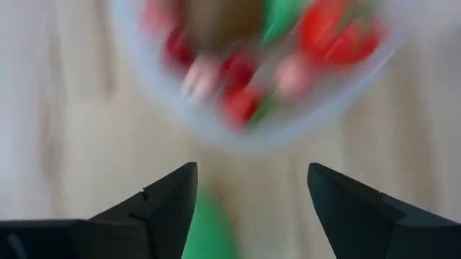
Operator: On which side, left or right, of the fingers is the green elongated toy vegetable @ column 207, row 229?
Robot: Confirmed: left.
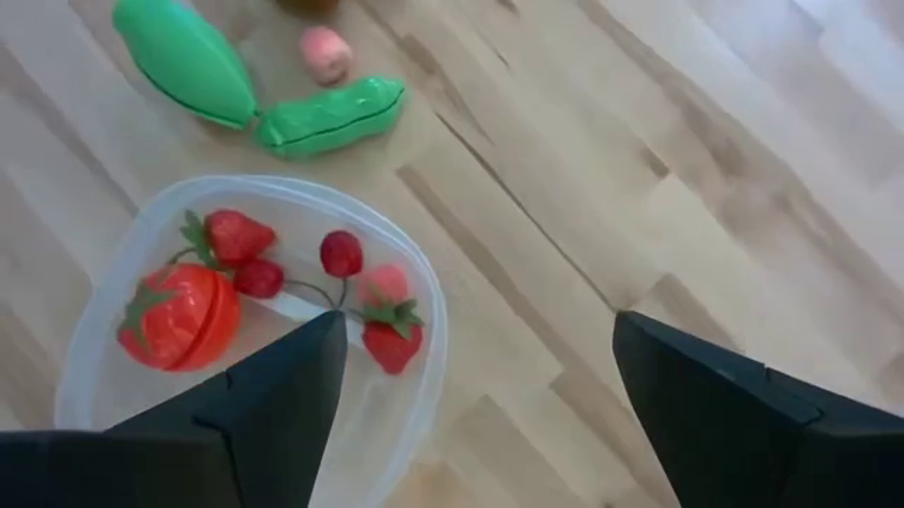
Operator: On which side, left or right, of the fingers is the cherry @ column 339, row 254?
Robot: Confirmed: left.
